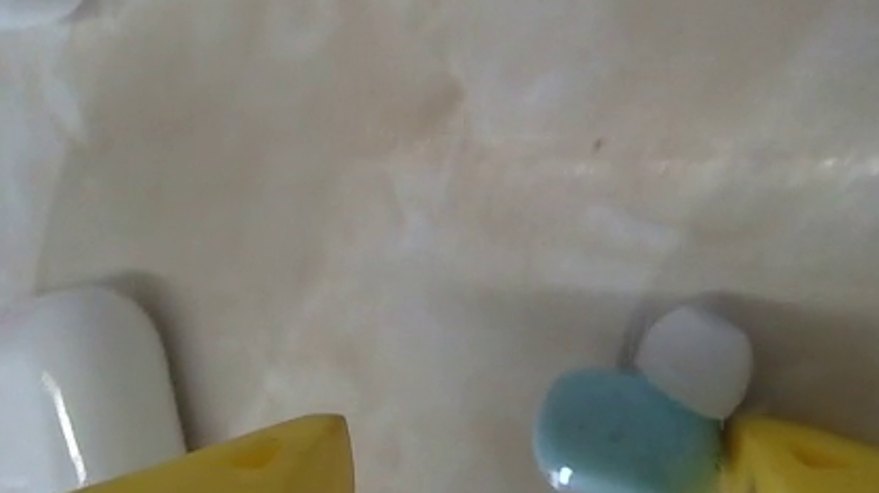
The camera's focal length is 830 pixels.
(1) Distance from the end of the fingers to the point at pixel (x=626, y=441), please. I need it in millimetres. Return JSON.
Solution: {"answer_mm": 13}
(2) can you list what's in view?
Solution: there's a glossy white rounded object on the left, a pale blue-green object touching a small whitish one on the right, part of something white in the top left corner, and the yellow gripper tips at the bottom.
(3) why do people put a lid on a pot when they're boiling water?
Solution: the lid keeps heat and steam in, so the water boils faster.
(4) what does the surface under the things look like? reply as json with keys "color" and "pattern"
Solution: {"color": "beige", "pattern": "marbled"}
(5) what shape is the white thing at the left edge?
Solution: the part that's showing is smooth with a rounded corner.
